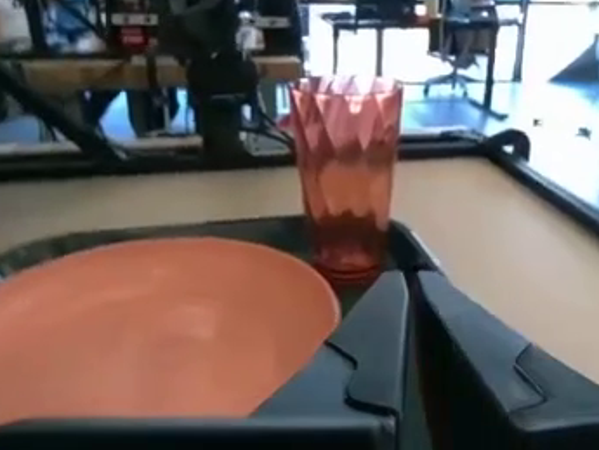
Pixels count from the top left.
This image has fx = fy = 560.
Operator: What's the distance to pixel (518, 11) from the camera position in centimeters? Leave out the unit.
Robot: 508.9
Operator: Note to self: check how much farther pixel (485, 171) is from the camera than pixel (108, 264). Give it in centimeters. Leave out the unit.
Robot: 28.0
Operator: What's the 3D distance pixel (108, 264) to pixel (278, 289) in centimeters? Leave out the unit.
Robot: 14.7
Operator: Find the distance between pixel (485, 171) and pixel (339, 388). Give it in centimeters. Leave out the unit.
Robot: 74.3
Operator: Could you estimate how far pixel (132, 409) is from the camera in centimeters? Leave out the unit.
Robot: 33.5
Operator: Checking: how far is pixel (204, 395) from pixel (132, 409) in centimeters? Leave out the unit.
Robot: 4.0
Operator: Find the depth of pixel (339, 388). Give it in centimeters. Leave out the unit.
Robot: 6.4
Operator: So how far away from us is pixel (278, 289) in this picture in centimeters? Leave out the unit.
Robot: 42.9
